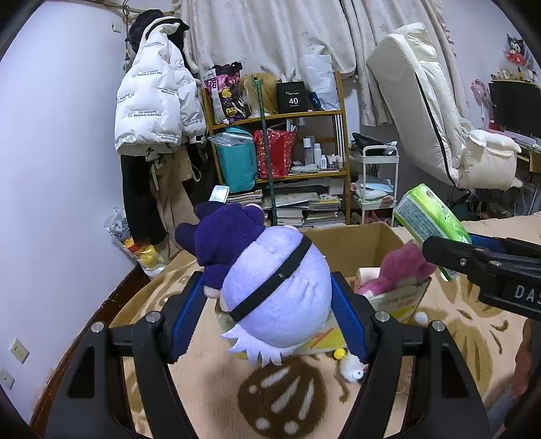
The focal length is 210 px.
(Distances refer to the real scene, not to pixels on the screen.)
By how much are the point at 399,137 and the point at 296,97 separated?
0.647m

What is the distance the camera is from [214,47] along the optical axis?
0.923m

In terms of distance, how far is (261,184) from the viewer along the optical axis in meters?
1.113

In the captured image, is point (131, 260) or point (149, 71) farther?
point (131, 260)

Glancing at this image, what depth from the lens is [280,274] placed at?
9.3 cm

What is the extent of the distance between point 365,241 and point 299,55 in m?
1.127

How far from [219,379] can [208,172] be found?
111.2cm

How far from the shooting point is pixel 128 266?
103.8 cm

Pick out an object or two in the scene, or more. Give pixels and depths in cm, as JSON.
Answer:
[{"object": "purple plush", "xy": [271, 287], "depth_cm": 9.1}]

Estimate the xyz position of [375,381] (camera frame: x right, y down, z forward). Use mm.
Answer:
(32, 48, 42)

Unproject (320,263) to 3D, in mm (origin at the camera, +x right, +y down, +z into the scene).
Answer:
(27, 22, 105)

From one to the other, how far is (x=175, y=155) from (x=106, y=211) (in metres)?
0.500

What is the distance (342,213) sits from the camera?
1.170m

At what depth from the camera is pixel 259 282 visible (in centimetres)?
9.3

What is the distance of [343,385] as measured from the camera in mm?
186

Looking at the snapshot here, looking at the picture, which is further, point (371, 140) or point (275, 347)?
point (371, 140)

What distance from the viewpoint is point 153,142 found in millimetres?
647

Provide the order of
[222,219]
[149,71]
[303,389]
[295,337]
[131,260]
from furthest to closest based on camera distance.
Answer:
[131,260] > [149,71] > [303,389] > [222,219] > [295,337]
